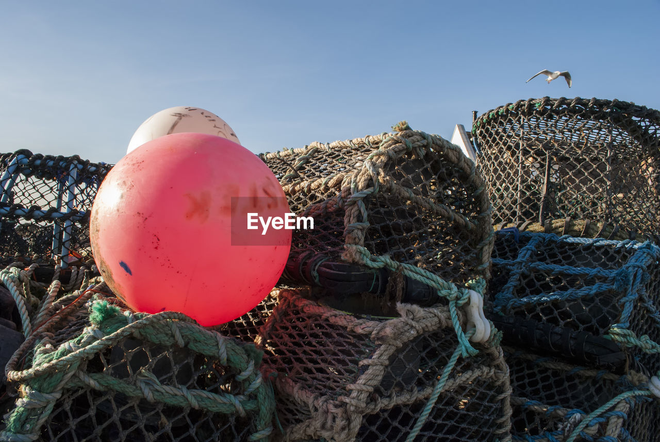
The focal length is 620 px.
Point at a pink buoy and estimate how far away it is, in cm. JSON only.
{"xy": [188, 227], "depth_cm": 113.0}
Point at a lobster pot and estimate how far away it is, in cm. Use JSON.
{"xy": [388, 205], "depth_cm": 142.8}
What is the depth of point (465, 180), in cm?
153.2
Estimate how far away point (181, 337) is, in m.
1.090
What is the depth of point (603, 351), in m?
1.448
